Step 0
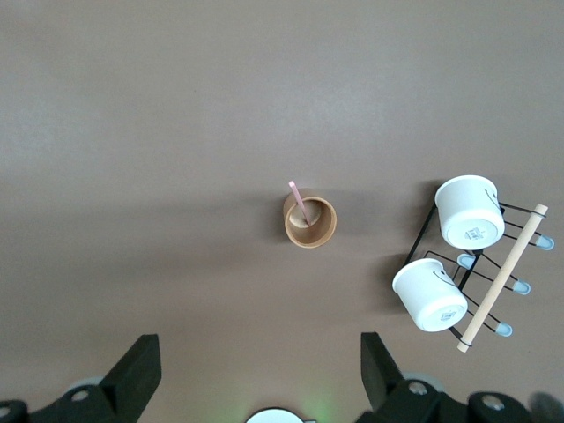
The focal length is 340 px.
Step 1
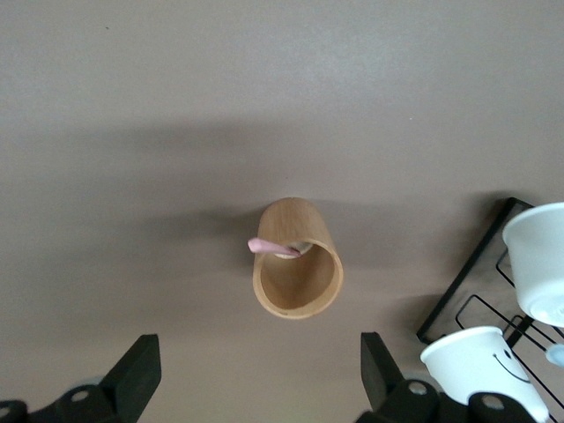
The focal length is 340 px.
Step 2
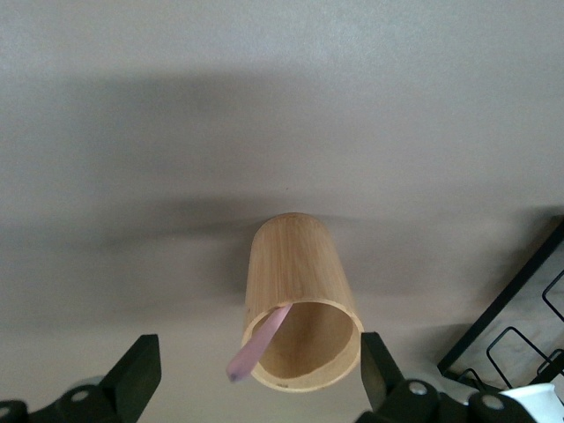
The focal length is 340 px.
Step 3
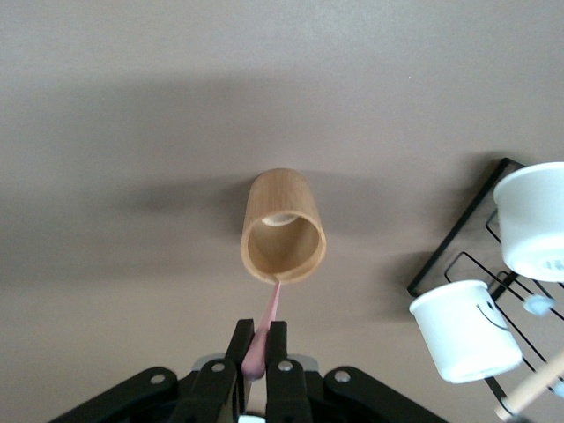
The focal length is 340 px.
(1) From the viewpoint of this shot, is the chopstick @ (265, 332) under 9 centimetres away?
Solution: no
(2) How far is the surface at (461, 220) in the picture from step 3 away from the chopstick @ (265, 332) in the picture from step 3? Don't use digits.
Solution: thirty-eight centimetres
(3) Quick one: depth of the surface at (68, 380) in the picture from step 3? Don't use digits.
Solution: fifty-seven centimetres
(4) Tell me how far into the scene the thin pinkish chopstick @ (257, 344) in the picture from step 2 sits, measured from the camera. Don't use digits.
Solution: fifteen centimetres
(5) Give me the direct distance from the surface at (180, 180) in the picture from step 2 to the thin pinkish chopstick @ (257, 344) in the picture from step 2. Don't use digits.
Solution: nineteen centimetres
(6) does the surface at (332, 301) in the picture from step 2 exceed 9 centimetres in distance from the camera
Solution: yes
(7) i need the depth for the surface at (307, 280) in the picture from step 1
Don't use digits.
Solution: thirty-six centimetres
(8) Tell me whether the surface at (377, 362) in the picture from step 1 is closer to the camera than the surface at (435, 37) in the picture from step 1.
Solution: yes
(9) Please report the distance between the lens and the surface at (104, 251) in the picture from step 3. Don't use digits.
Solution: forty-six centimetres
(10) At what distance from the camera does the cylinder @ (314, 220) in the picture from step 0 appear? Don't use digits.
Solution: sixty-three centimetres
